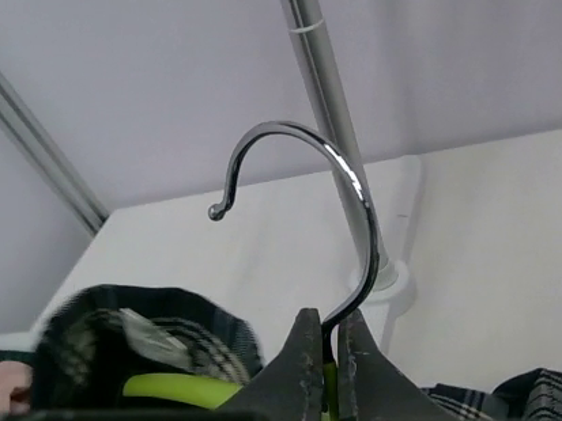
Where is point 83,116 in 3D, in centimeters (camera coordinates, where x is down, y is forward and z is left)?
(-12.3, 73.4, 25.8)

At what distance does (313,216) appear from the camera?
0.614 meters

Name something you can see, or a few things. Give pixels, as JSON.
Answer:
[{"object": "glossy chromed metal hook", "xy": [368, 223]}, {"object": "hanger", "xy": [178, 390]}]

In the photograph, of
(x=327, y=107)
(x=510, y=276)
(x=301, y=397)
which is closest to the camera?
(x=301, y=397)

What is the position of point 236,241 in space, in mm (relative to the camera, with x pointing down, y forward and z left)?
(36, 635, 53)

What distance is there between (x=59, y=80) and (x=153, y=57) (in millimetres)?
141

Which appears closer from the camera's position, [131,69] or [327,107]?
[327,107]

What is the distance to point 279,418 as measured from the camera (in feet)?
0.236

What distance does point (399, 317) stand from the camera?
44.5 cm

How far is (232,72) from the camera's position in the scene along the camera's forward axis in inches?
25.18

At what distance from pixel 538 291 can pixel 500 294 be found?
0.100 ft

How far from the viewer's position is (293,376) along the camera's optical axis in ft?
0.299

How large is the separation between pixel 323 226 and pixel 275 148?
0.151m

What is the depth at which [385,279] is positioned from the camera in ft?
1.459

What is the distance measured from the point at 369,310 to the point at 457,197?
0.180 metres

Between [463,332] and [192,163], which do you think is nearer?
[463,332]

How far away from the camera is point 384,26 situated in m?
0.557

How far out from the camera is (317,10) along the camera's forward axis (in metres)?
0.318
